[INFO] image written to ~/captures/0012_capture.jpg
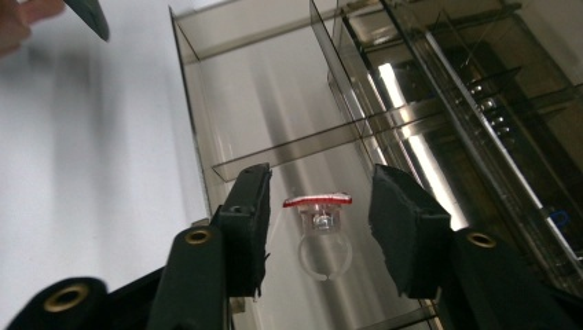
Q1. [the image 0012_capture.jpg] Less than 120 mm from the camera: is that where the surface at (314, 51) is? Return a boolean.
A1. False

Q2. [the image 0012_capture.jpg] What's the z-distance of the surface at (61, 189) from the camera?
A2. 207 mm.

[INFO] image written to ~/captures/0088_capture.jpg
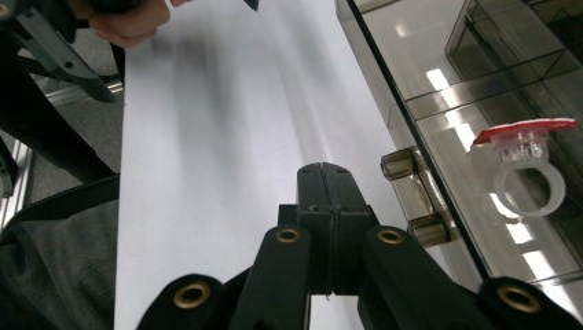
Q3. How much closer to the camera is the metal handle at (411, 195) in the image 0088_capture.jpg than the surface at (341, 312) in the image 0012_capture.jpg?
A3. 68 mm.

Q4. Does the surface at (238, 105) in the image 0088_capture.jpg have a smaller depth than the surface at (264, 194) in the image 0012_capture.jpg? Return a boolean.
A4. False

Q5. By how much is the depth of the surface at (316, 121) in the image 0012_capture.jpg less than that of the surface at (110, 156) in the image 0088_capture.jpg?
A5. 830 mm.

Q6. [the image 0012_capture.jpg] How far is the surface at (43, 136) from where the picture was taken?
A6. 224 mm.

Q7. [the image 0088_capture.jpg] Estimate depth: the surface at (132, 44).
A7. 228 mm.

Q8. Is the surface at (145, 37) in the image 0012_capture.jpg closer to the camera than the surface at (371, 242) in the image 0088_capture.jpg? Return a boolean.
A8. False

